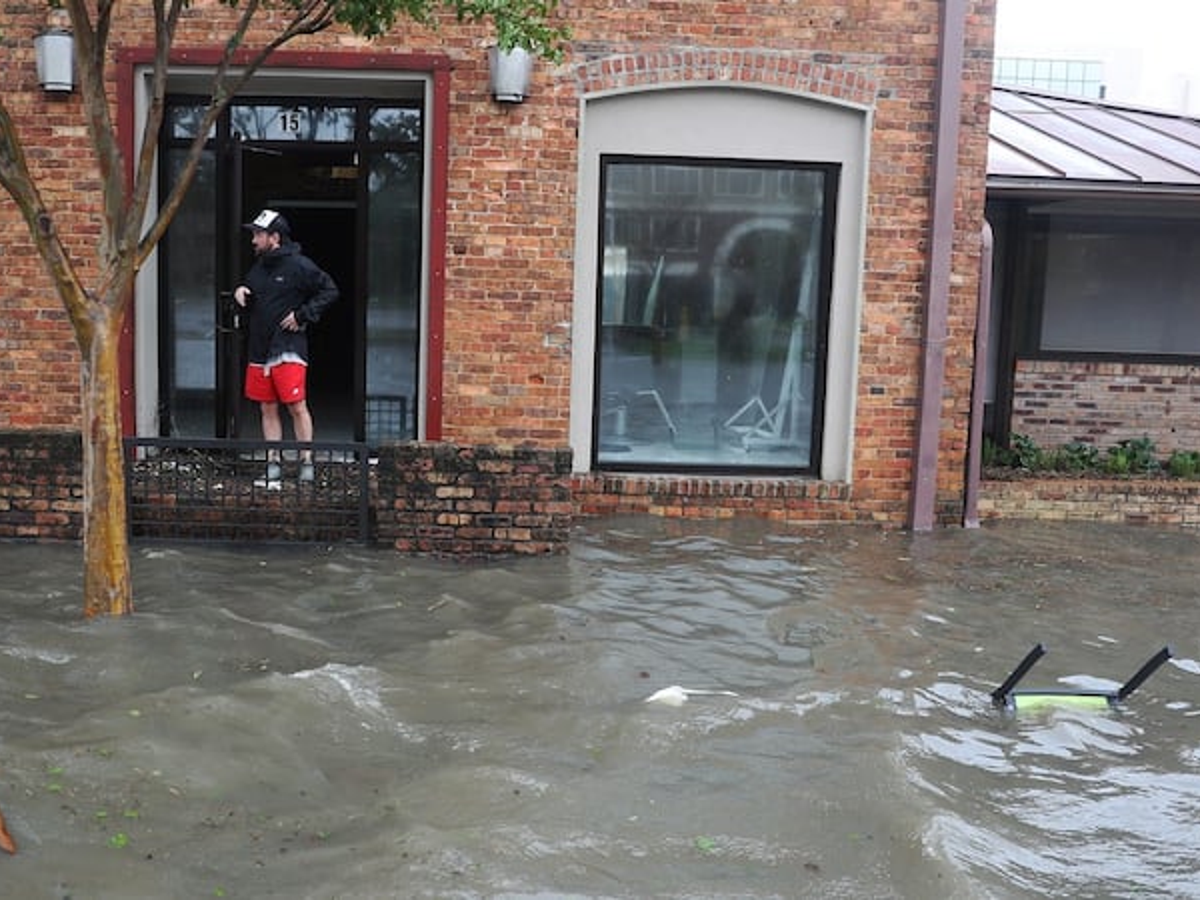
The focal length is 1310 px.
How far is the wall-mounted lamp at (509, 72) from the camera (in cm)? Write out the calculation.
Endpoints: (512, 48), (512, 104)
Actual size ~ 36.9 cm
Size in pixels = 104 - 48 = 56 px
Depth = focal length * actual size / size in pixels = 1310 * 36.9 / 56 = 863.2 cm
